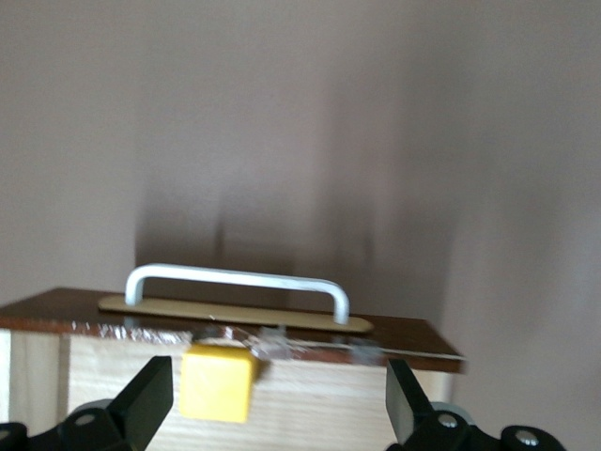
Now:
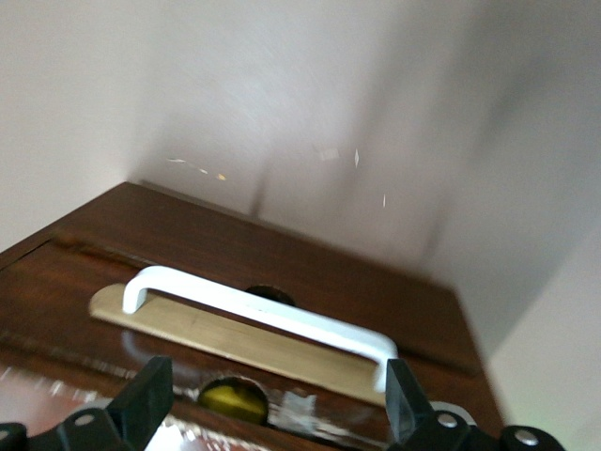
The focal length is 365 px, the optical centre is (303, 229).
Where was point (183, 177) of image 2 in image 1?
hidden
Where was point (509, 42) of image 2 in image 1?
[353, 234]
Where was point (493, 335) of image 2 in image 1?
hidden
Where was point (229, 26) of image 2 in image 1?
[172, 262]
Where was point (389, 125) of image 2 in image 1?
[295, 300]
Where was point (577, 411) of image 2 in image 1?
out of view
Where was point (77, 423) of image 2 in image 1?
on the gripper
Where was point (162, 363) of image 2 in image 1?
on the gripper
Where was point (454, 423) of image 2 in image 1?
on the gripper
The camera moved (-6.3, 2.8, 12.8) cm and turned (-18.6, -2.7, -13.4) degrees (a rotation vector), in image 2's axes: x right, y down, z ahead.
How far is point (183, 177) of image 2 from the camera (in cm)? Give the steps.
Same point in image 1: hidden, so can't triangulate
Depth ≈ 34.2 cm
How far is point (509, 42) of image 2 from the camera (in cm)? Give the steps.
Same point in image 1: (353, 234)
Lens distortion: small
Corrected for the turn = (353, 234) rotated by (18.6, 2.7, 13.4) degrees = (385, 127)
Parallax in x = 385 − 509 = -124 px
Pixels from centre = 385 − 303 = 82 px
Depth = (focal length × move right − pixels from centre × move ahead) ÷ parallax = (365 × (-6.3) − 82 × 12.8) ÷ (-124) = (-2299.5 − 1049.6) ÷ (-124) = -3349.1 ÷ (-124) = 27.0 cm
